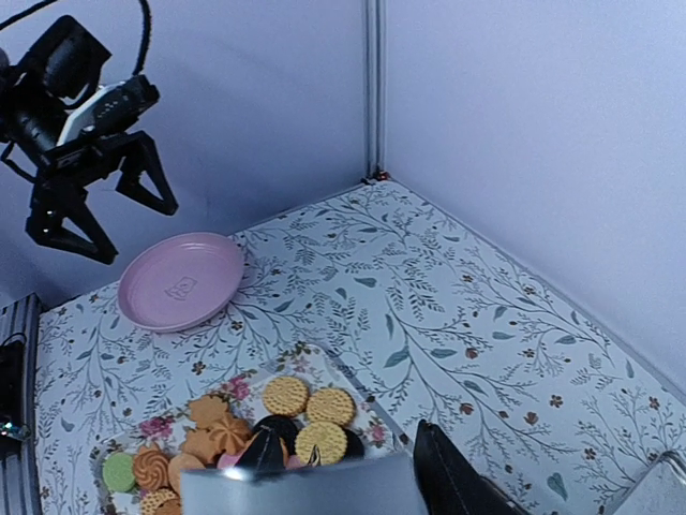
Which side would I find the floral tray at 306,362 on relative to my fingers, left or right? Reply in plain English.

Compared with the jaws, the floral tray at 306,362 is off to the left.

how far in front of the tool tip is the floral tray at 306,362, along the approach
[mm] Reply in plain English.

Along the tool axis, the floral tray at 306,362 sits beyond the tool tip by 248 millimetres.

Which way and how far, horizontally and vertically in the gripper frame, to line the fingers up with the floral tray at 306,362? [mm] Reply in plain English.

In the gripper's own frame, pointing the fingers straight at the floral tray at 306,362 calls for a shift of 43 millimetres left and 191 millimetres down.

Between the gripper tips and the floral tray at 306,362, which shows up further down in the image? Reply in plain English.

The gripper tips are further down in the image.

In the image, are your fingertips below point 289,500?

No.

